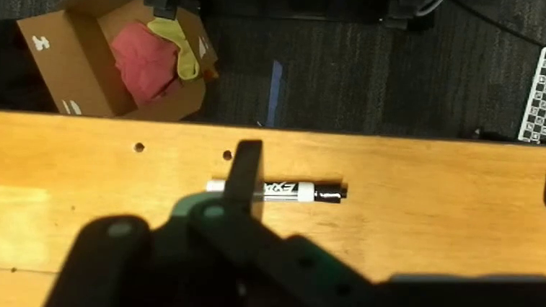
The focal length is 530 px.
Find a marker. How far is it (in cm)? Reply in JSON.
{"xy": [280, 192], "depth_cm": 45.4}
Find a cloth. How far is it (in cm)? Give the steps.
Pixel: (143, 52)
Edge pixels: (129, 23), (164, 94)
Size in pixels = sqrt((164 - 129)^2 + (94 - 23)^2) = 79 px
True size ≈ 18.0 cm
Distance = focal length * true size / size in pixels = 530 * 18.0 / 79 = 120.8 cm
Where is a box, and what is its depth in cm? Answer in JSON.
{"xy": [69, 34], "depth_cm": 109.5}
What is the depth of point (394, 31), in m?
1.301
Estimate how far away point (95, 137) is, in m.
0.475
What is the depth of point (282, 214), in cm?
46.7
